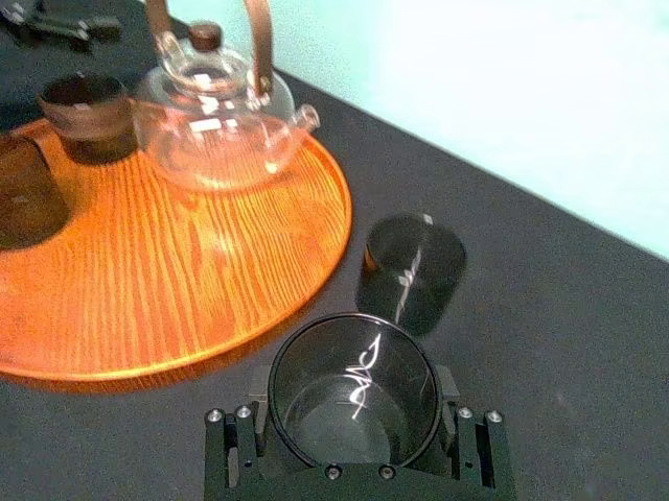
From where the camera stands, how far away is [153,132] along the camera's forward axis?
338 mm

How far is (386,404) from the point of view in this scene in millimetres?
191

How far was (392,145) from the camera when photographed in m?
0.456

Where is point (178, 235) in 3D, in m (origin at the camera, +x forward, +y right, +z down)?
(0.330, -0.127, -0.017)

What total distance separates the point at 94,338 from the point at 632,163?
44.4 centimetres

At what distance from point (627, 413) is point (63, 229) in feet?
1.386

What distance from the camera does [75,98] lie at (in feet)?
1.275

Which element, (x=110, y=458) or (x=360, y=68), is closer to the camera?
(x=110, y=458)

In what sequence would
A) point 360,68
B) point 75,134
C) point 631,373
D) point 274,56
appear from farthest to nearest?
point 274,56
point 360,68
point 75,134
point 631,373

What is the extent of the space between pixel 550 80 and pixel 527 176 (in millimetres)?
96

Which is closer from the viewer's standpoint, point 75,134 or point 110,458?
point 110,458

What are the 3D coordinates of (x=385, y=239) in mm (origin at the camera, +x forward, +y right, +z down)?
(292, 34, -12)

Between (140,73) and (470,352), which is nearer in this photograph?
(470,352)

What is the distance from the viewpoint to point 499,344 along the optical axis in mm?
284

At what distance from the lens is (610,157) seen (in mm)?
365

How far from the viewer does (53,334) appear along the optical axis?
257 millimetres

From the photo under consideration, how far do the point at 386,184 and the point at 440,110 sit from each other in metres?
0.122

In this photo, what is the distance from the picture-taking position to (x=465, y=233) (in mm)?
364

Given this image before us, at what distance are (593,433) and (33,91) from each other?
0.639 m

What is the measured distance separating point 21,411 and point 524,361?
30.7 centimetres

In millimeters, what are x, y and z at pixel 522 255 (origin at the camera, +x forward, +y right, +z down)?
(350, 158, -1)

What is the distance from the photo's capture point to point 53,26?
32.6cm

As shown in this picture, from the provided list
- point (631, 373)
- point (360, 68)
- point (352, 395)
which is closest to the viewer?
point (352, 395)
